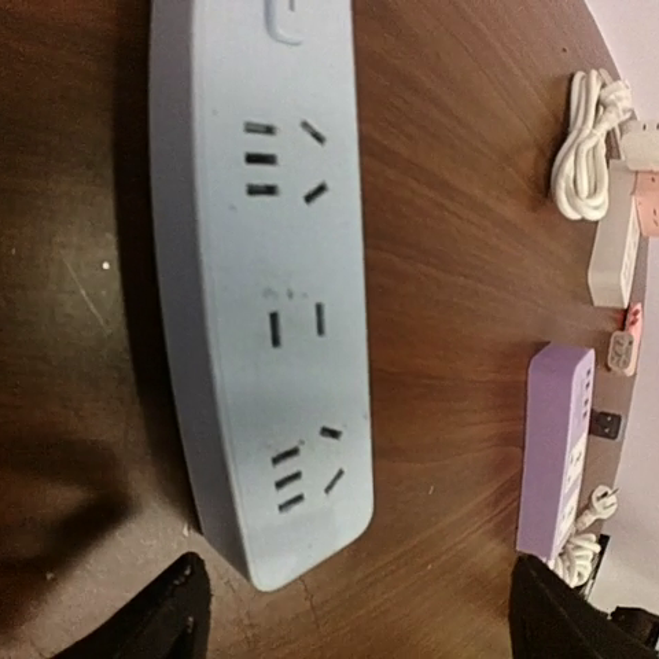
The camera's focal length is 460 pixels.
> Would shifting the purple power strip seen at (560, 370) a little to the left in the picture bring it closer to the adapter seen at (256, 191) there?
yes
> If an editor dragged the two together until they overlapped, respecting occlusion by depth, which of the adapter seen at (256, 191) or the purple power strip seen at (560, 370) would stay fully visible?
the adapter
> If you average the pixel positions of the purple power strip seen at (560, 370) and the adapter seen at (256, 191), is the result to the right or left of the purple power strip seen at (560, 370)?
left
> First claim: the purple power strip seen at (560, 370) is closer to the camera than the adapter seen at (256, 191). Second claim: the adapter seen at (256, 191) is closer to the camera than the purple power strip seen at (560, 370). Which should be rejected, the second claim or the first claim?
the first claim
